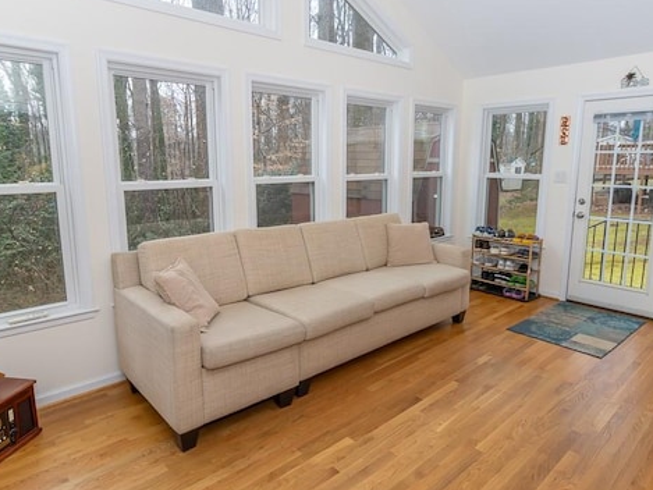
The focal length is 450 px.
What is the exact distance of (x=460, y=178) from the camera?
514 centimetres

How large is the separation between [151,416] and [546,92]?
14.5ft

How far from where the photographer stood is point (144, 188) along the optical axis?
2907 millimetres

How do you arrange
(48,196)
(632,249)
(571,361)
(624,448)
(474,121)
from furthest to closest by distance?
(474,121), (632,249), (571,361), (48,196), (624,448)

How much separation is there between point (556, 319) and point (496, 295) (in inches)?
30.6

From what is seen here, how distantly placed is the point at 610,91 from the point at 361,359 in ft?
10.7

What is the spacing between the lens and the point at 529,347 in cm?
336

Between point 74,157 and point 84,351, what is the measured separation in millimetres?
1139

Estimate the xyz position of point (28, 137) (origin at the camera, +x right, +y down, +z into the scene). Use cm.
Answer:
(-164, -59, 249)

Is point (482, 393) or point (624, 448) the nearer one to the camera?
point (624, 448)

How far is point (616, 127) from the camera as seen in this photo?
3.99m

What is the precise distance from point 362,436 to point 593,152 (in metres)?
3.50

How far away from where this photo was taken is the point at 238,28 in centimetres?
308

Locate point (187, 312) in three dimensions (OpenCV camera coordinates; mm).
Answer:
(-744, 362, 2413)

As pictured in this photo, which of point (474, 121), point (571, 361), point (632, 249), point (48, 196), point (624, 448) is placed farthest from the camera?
point (474, 121)

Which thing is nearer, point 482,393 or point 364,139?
point 482,393

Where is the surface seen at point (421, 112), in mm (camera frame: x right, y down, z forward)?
(1011, -1413, 4712)

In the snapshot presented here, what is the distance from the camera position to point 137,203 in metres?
2.91

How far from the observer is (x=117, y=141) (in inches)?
108

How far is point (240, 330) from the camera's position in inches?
92.8

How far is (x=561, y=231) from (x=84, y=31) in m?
4.30

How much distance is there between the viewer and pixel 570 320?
12.8 ft
